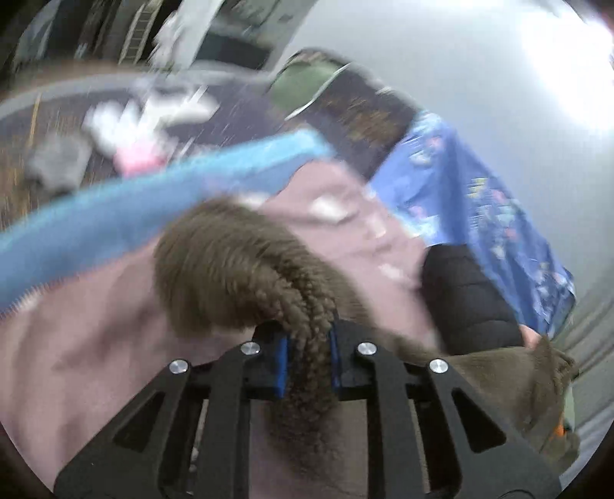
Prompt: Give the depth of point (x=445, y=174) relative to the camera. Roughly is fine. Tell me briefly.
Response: Point (x=445, y=174) appears at a camera distance of 88cm.

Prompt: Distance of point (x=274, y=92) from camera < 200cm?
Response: yes

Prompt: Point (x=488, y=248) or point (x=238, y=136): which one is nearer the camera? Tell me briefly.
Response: Checking point (x=488, y=248) against point (x=238, y=136), the one with less depth is point (x=238, y=136).

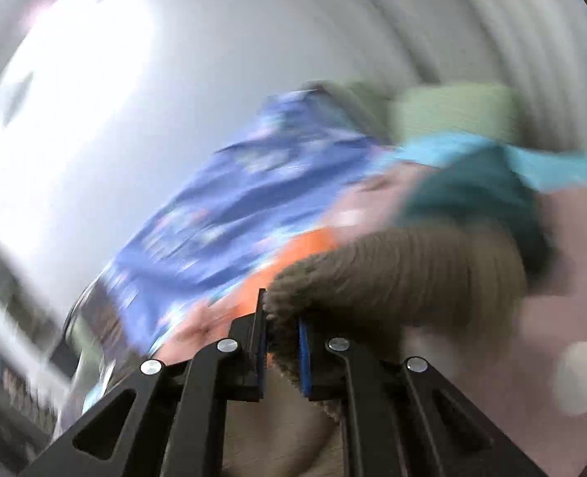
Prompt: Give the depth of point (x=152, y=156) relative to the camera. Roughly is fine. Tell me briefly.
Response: Point (x=152, y=156) appears at a camera distance of 114cm.

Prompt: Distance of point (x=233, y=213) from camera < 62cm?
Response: no

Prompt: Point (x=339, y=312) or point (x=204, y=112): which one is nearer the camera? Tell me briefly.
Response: Checking point (x=339, y=312) against point (x=204, y=112), the one with less depth is point (x=339, y=312).

